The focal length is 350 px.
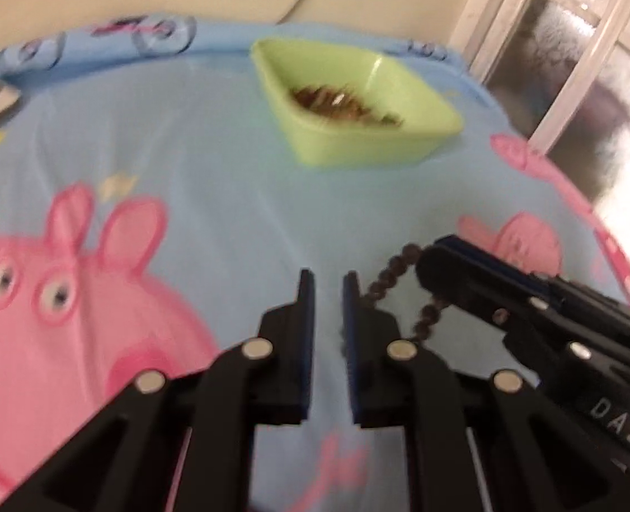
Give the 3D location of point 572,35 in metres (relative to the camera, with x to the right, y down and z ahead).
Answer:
(0.464, -0.371, 0.388)

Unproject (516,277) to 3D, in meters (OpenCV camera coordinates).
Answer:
(0.074, 0.010, 0.113)

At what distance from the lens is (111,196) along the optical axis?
0.661 feet

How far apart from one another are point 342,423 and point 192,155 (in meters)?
0.210

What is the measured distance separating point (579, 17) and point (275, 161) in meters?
0.603

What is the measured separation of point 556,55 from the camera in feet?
1.433

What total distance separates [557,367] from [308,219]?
18.7 centimetres

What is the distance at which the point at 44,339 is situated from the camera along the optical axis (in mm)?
139

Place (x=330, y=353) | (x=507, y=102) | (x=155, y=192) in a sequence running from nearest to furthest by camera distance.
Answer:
(x=330, y=353) < (x=155, y=192) < (x=507, y=102)

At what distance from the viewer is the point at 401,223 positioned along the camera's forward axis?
10.21 inches

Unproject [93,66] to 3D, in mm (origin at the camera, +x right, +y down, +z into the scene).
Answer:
(-237, -187, 267)

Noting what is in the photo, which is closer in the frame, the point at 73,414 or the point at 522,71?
the point at 73,414

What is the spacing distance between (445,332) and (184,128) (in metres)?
0.254

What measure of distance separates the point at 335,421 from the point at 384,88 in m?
0.346

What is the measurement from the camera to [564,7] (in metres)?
0.372

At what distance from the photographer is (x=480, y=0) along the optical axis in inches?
18.39

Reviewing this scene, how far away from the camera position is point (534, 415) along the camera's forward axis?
5.8 cm

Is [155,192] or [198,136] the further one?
[198,136]

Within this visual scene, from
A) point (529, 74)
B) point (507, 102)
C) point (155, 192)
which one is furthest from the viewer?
point (507, 102)

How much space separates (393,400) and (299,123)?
0.201 m

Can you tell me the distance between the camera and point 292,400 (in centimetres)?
7.5

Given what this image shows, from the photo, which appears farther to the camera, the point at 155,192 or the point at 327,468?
the point at 155,192

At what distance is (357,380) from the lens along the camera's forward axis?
0.257 ft
